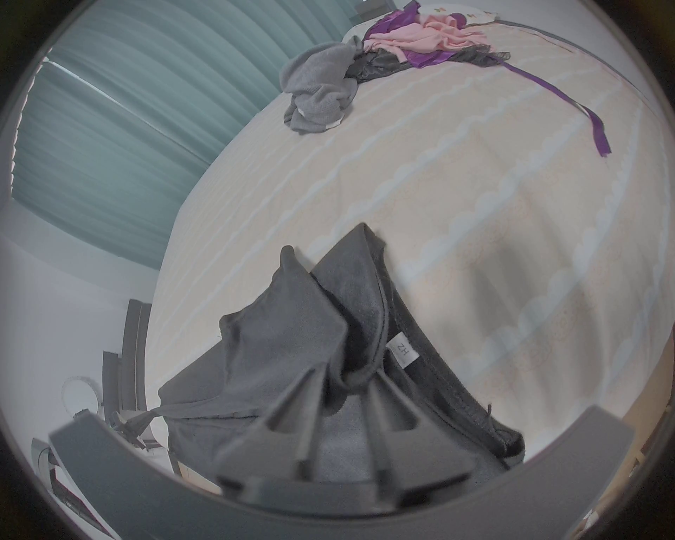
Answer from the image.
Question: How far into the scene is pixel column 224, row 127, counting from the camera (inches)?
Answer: About 39.6 in.

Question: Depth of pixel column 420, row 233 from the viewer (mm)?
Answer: 132 mm.

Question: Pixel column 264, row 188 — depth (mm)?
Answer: About 292 mm from the camera.

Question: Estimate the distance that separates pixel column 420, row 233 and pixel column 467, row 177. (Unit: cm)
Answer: They're about 6.7 cm apart.

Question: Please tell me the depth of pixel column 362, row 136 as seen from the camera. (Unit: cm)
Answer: Looks like 20.6 cm.

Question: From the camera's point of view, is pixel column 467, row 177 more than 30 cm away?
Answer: nope

